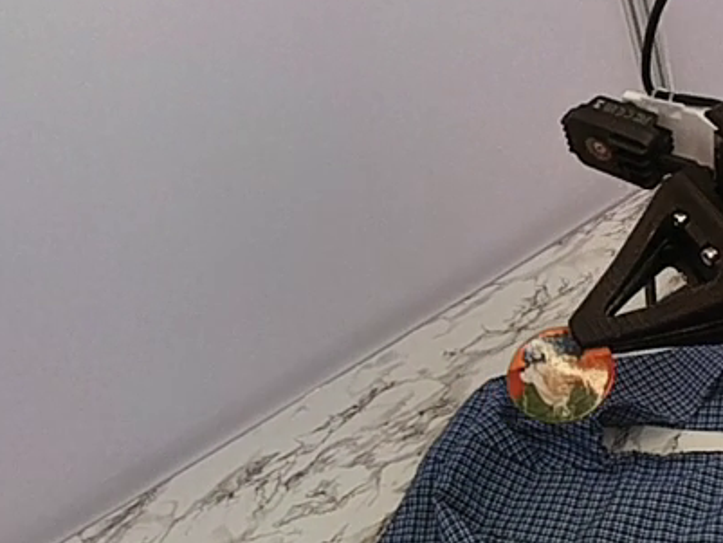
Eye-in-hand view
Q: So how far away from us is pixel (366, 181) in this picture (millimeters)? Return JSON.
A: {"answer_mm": 667}
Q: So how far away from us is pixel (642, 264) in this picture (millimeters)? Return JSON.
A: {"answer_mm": 235}
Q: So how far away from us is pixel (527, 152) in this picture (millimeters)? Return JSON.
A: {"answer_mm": 743}
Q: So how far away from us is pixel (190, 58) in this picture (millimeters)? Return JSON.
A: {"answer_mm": 561}
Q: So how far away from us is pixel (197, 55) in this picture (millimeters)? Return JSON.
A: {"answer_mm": 563}
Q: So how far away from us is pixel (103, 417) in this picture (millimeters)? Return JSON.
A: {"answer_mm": 608}
